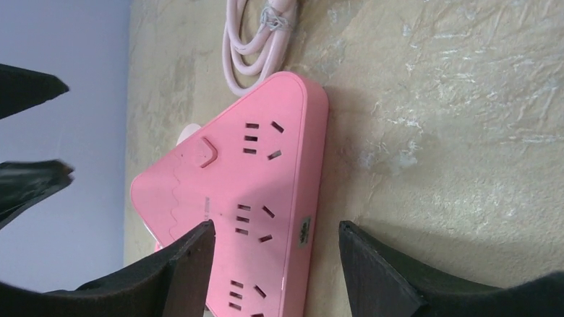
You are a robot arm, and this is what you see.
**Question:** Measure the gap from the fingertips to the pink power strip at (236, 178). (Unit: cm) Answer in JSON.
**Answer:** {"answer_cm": 3.6}

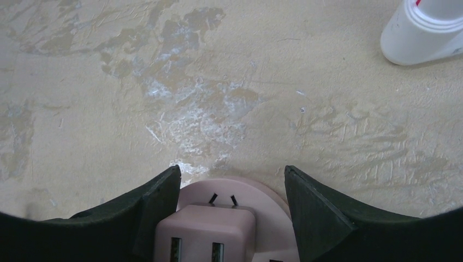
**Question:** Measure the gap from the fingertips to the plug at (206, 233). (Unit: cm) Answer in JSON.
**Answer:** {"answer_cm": 5.3}

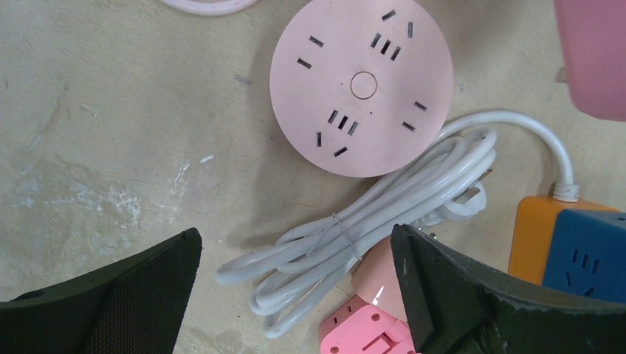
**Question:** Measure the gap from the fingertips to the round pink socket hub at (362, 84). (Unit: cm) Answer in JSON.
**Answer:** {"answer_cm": 8.4}

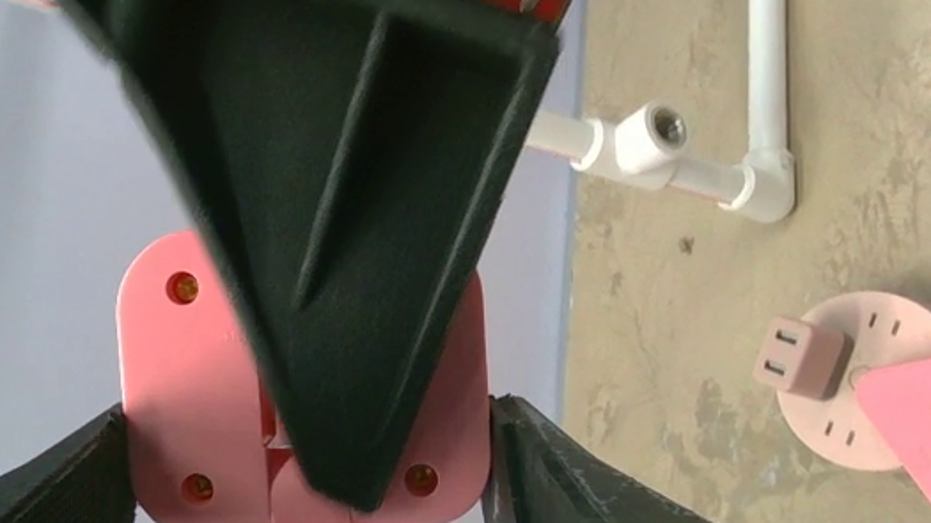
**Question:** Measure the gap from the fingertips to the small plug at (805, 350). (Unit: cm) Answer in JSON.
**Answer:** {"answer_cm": 35.8}

